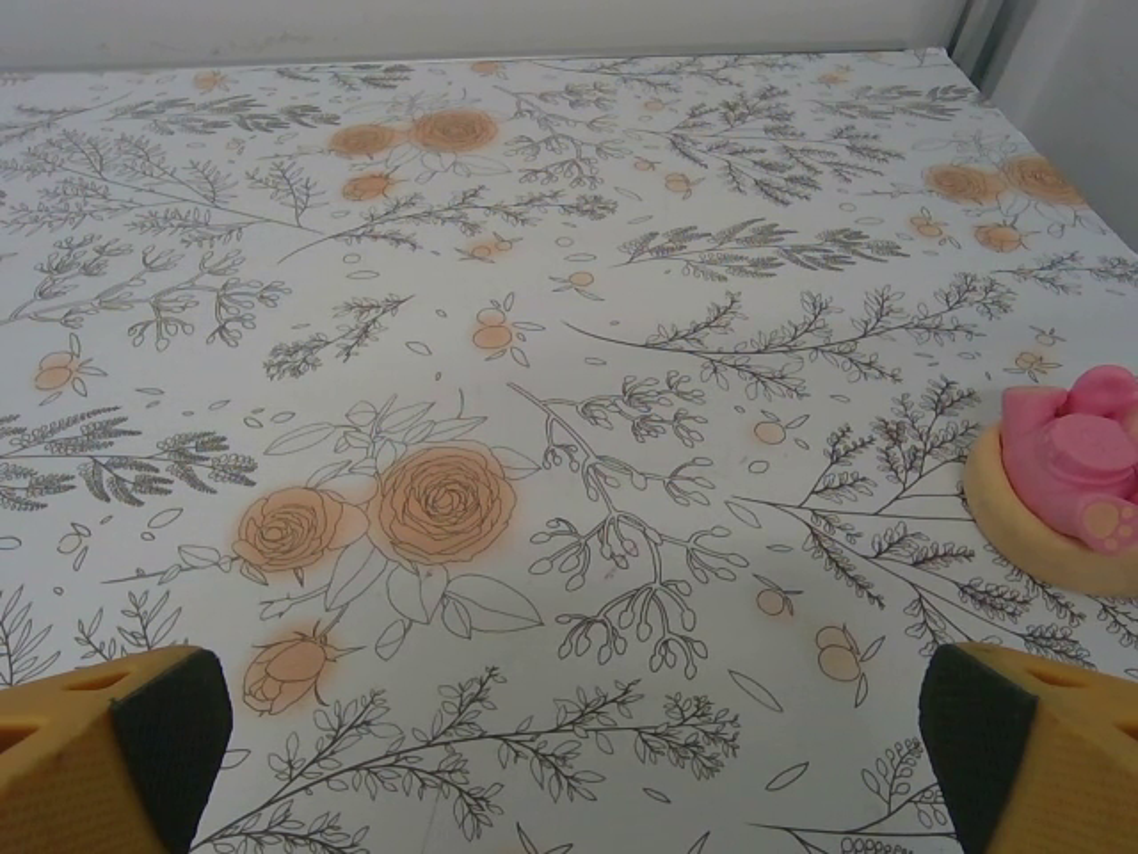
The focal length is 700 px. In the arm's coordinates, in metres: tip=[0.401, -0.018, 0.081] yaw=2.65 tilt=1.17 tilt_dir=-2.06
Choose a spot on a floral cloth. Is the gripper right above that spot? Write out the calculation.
Floral cloth: at (530, 408)
Spot straight below the gripper: (577, 806)
Error right in the picture ≈ -0.013 m
Error up in the picture ≈ 0.110 m
Picture right, in the arm's axes = (cos(yaw), sin(yaw)) = (cos(2.65), sin(2.65)) = (-0.882, 0.472)
Picture up, in the arm's axes = (-sin(yaw), cos(yaw)) = (-0.472, -0.882)
Move = error right × picture right + error up × picture up = -0.013 × (-0.882, 0.472) + 0.110 × (-0.472, -0.882) = (-0.040, -0.103) m
Target = tip + move = (0.401, -0.018) + (-0.040, -0.103) = (0.361, -0.121) m
Distance to move = √((-0.040)² + (-0.103)²) = 0.110 m
Lined up (within 0.02 m)? 0.110 ≥ 0.02, so no
